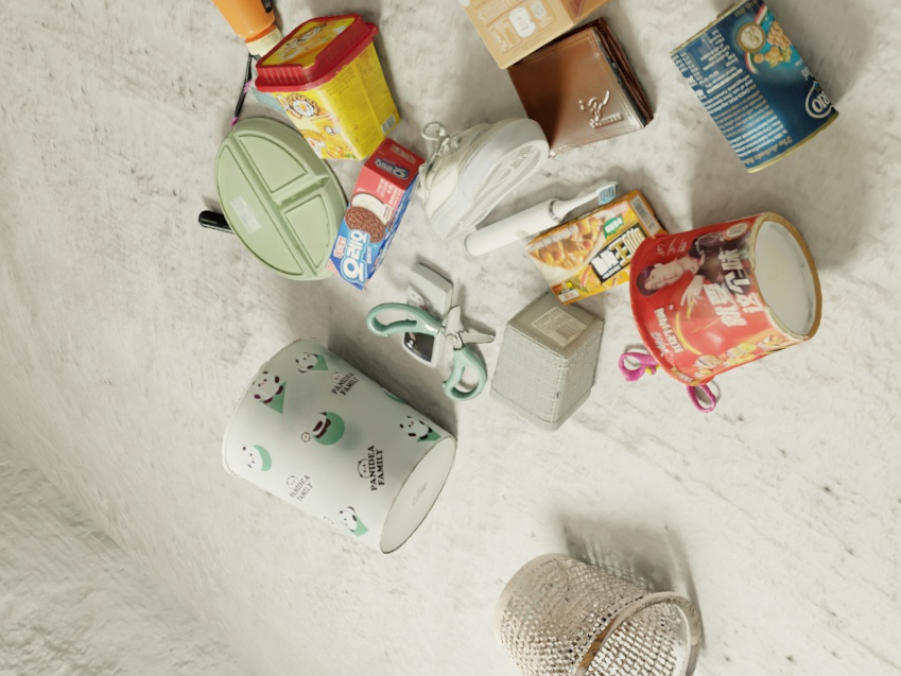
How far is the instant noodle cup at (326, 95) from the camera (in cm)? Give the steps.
Opposite edges: (326, 16), (326, 160)
Real size across the line of sight ~ 15.1 cm
Apparent size = 160 - 16 = 144 px
Focal length ~ 970 px
Depth = focal length * real size / apparent size = 970 * 15.1 / 144 = 101.7 cm
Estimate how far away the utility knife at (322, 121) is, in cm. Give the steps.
Opposite edges: (250, 93), (397, 122)
Real size across the line of sight ~ 17.4 cm
Apparent size = sqrt((397 - 250)**2 + (122 - 93)**2) = 150 px
Depth = focal length * real size / apparent size = 970 * 17.4 / 150 = 112.5 cm
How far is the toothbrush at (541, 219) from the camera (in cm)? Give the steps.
Opposite edges: (466, 249), (618, 185)
Real size across the line of sight ~ 16.6 cm
Apparent size = sqrt((618 - 466)**2 + (249 - 185)**2) = 165 px
Depth = focal length * real size / apparent size = 970 * 16.6 / 165 = 97.6 cm
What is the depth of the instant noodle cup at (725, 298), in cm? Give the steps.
Opposite edges: (634, 319), (817, 274)
Real size across the line of sight ~ 15.7 cm
Apparent size = sqrt((817 - 634)**2 + (319 - 274)**2) = 188 px
Depth = focal length * real size / apparent size = 970 * 15.7 / 188 = 81.0 cm
